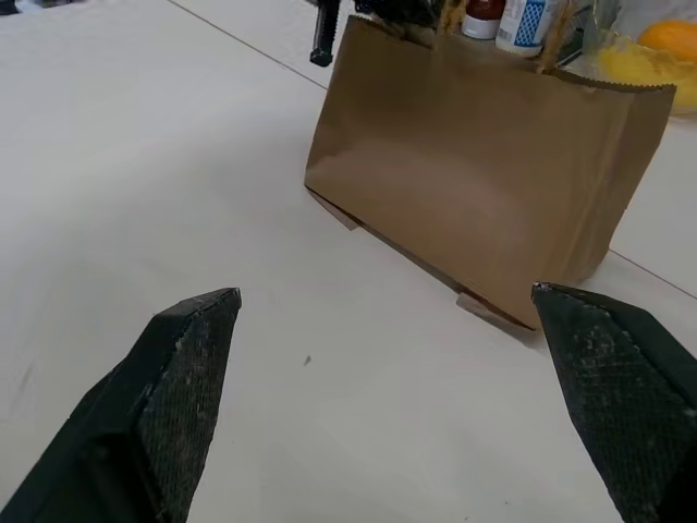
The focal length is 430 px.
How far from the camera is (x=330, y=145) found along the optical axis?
1.042 ft

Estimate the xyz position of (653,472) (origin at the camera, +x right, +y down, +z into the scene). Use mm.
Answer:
(47, 31, 64)

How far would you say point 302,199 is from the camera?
339 millimetres

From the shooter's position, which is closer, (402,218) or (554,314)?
(554,314)

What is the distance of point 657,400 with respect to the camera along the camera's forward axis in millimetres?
63

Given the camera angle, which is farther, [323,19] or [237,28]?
[237,28]

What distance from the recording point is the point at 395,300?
0.277 meters

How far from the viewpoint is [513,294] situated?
25.4cm

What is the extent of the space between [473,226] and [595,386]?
7.62 inches

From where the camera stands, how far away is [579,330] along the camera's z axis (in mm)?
83

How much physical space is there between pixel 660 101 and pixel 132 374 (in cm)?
27.1

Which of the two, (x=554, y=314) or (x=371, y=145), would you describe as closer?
(x=554, y=314)

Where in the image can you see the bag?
[478,162]

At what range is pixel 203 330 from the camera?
0.081 metres

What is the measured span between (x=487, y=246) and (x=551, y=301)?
0.170 metres

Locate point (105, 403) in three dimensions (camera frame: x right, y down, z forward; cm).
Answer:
(-3.4, 2.0, 6.0)

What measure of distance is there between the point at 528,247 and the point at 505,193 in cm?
3.4

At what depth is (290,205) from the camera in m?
0.334
